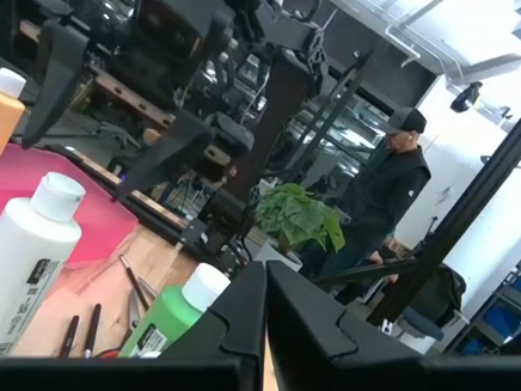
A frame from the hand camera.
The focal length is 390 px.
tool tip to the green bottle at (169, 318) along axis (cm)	11.3
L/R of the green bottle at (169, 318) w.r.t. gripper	left
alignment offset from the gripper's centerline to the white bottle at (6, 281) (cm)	left 15.2, then down 6.8
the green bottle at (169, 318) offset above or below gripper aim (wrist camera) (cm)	down 9.6
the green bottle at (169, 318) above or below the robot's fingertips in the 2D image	below
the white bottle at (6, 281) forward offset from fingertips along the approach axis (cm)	11.1
